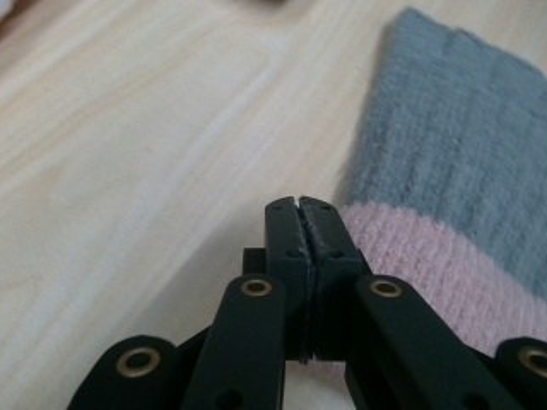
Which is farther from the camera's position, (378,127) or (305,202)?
(378,127)

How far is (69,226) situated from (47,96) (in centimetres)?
5.1

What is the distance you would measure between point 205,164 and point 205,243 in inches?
1.12

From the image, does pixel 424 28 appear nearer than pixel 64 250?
No

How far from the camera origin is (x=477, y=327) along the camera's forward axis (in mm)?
122

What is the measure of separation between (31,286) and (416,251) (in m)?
0.123

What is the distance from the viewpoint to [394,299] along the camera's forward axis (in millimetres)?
67

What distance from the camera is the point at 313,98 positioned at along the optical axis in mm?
147

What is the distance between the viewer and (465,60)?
0.550ft

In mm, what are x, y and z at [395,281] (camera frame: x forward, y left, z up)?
(73, -24, -15)

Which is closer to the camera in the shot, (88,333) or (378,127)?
(88,333)

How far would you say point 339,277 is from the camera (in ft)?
0.247

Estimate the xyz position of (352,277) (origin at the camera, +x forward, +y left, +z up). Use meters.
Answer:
(0.076, -0.016, -0.015)

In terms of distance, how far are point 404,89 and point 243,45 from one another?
0.069m

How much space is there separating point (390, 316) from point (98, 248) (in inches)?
3.55

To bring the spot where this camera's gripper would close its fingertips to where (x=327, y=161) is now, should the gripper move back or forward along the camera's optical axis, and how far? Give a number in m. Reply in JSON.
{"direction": "forward", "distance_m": 0.024}

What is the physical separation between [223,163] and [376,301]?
80 mm

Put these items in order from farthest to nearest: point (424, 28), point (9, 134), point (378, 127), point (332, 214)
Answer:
point (424, 28) → point (378, 127) → point (9, 134) → point (332, 214)

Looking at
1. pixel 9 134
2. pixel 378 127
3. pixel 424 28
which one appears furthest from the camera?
pixel 424 28

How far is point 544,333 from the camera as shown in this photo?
12.5cm

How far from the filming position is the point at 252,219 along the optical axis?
12.5 cm

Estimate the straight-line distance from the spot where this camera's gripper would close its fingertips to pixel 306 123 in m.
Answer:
0.048

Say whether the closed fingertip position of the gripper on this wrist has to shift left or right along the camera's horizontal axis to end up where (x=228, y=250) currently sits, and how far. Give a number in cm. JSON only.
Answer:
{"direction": "left", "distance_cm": 2.2}

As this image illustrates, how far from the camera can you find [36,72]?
0.436 ft

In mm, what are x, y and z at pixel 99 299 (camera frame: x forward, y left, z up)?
(109, 52, -28)

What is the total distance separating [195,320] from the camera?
111mm

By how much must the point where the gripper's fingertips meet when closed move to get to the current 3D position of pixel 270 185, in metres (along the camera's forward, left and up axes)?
(0.017, 0.008, 0.014)
